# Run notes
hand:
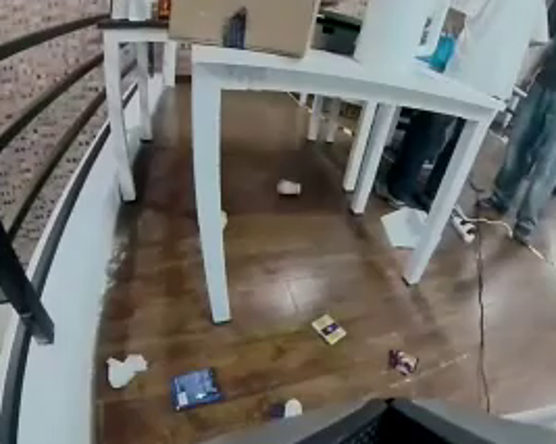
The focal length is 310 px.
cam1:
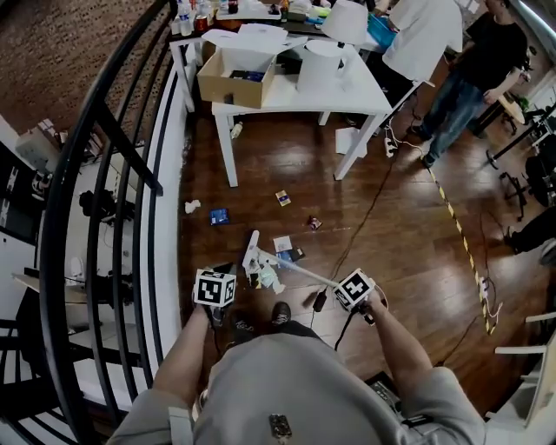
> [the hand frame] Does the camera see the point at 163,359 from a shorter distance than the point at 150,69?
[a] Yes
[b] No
a
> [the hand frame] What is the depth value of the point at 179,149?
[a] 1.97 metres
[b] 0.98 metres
a
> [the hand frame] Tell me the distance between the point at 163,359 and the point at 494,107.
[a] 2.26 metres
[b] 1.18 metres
b
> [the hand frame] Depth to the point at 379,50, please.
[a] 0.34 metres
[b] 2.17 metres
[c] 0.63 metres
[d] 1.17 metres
c
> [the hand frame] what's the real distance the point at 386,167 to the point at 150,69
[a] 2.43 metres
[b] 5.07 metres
a
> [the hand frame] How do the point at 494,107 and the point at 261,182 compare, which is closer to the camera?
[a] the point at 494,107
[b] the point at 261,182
a
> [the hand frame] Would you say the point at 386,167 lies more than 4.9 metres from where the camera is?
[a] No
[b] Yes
a
